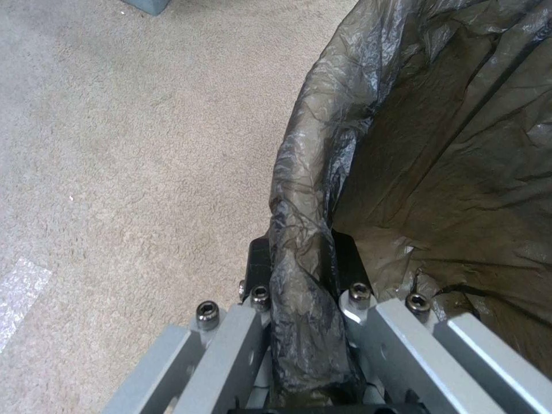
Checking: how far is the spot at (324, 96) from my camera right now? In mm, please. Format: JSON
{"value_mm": 131}
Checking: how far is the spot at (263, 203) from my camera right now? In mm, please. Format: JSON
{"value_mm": 384}
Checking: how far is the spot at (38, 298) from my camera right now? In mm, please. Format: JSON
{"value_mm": 335}
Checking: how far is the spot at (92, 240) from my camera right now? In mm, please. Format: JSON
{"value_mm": 361}
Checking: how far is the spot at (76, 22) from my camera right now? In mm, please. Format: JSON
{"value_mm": 482}
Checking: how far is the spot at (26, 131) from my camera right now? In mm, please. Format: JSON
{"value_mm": 411}
